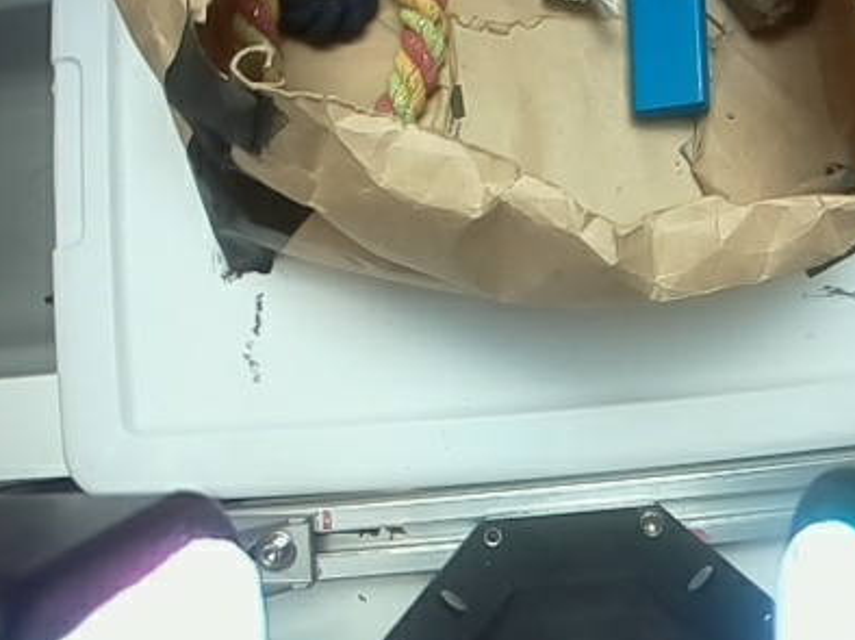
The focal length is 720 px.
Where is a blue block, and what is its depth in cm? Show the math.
Position in the image: (667, 37)
Opposite edges: (627, 41), (708, 37)
Size in pixels = √((708 − 627)² + (41 − 37)²) = 81 px
Physical size ≈ 3.1 cm
Distance = focal length × physical size / size in pixels = 720 × 3.1 / 81 = 27.6 cm
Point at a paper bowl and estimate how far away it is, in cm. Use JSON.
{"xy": [491, 218], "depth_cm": 18.9}
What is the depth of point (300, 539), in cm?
27.7
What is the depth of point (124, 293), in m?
0.289
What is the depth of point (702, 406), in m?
0.283
